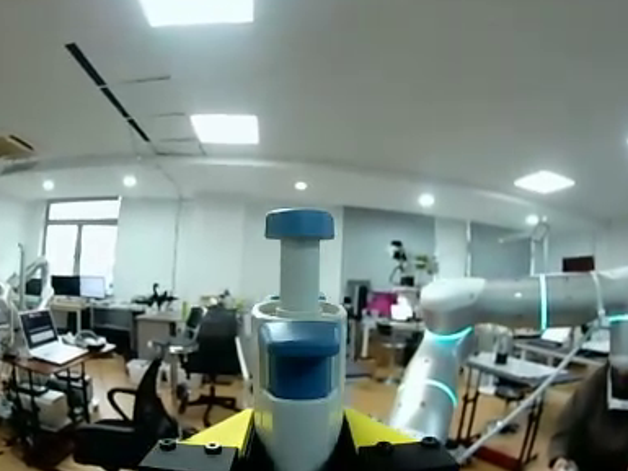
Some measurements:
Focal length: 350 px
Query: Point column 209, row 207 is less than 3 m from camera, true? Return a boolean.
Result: False
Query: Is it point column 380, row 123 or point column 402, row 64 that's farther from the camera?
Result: point column 380, row 123
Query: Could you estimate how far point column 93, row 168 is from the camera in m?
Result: 3.6
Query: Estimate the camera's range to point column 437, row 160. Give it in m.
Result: 3.6
